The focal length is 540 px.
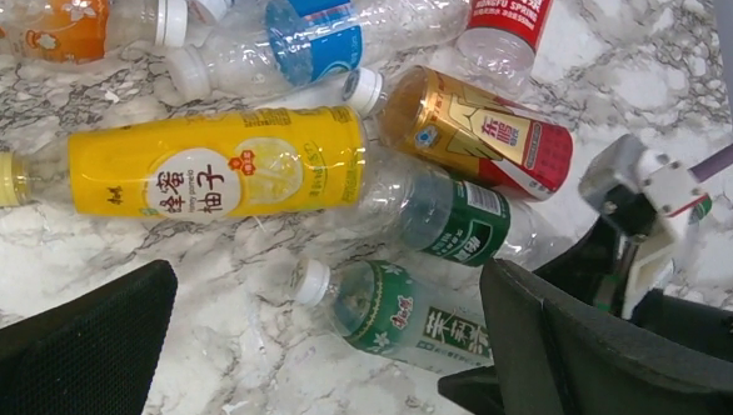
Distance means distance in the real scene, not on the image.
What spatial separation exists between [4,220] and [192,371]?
0.491 ft

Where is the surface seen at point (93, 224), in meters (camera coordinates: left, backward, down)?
(0.172, -0.336, 0.011)

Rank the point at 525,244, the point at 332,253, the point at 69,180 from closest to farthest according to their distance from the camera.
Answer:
the point at 69,180 < the point at 332,253 < the point at 525,244

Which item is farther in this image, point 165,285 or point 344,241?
point 344,241

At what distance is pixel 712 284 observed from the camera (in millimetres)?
616

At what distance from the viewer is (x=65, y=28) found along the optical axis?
0.914 feet

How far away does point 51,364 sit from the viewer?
86 mm

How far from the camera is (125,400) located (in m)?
0.115

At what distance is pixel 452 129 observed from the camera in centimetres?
38.0

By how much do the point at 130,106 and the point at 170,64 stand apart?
0.156 feet

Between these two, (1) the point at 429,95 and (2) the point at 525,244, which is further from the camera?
(2) the point at 525,244

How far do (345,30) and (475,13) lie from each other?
0.131 metres

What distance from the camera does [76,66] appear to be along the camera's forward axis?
0.332 metres

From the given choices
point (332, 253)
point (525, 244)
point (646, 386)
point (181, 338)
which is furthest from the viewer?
point (525, 244)

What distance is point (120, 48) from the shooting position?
1.127 feet

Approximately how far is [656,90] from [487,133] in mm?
294

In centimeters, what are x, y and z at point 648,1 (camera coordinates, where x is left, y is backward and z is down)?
(-29.5, -57.0, -21.6)

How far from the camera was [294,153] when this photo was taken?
0.324 meters

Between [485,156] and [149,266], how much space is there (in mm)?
303

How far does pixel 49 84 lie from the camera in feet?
1.067

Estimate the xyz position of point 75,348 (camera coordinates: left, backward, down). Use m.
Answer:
(0.051, -0.094, 0.025)

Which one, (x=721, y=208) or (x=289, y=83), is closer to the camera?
(x=289, y=83)

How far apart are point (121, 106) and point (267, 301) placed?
0.163m
